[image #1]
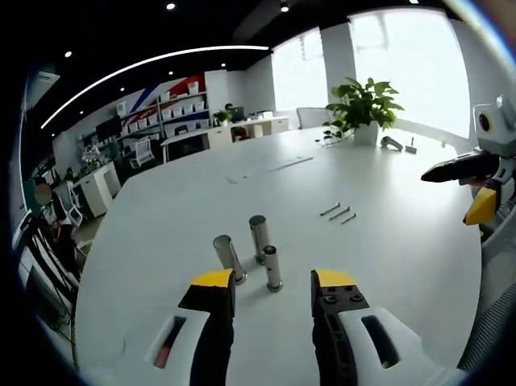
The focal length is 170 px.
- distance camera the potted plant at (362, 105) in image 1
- 63 cm
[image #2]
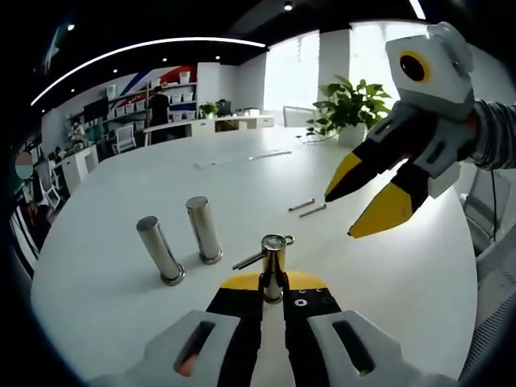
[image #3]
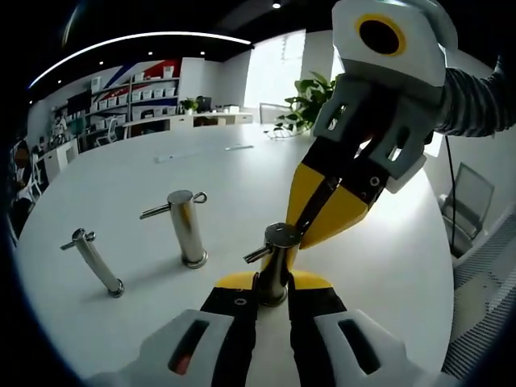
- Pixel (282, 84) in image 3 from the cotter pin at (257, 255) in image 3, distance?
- 368 cm
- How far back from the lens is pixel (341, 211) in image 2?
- 24 cm
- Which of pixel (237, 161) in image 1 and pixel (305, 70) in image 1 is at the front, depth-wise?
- Pixel (237, 161) in image 1
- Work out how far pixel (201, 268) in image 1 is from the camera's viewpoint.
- 21 cm
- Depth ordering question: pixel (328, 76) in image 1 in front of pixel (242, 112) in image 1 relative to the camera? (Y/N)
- Y
